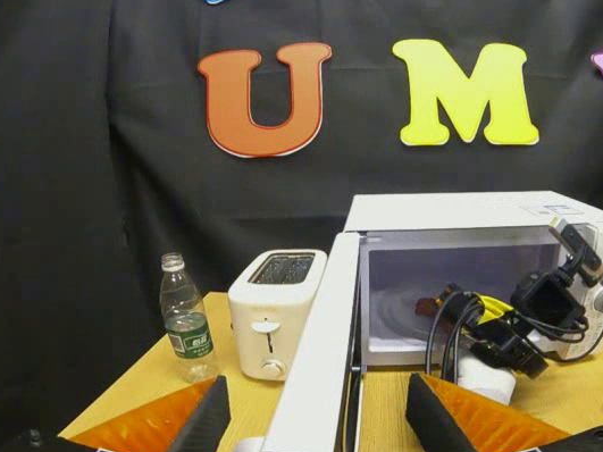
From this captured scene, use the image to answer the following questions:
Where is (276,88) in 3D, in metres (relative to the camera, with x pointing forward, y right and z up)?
(0.730, -0.058, 0.337)

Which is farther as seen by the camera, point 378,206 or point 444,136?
point 444,136

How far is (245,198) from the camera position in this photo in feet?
2.535

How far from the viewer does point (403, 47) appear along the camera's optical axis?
70.1 centimetres

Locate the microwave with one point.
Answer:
[490, 247]

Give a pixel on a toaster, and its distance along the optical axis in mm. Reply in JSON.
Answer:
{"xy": [276, 309], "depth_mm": 418}

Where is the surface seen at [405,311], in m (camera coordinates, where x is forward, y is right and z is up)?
(0.540, 0.163, -0.154)

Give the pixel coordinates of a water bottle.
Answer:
[186, 318]

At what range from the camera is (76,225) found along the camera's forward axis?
66.0 centimetres

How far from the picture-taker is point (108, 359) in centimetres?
71.7

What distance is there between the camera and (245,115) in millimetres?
740

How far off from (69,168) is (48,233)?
0.514 feet

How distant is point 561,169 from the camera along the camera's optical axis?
69.3 cm

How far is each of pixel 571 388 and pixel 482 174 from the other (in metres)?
0.556

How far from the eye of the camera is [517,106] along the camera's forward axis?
694mm

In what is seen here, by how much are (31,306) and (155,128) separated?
1.657 ft

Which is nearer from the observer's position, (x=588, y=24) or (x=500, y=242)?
(x=500, y=242)

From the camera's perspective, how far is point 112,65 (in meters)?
0.690

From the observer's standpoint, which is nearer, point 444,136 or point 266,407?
point 266,407

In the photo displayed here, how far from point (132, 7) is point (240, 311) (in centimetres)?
82.9
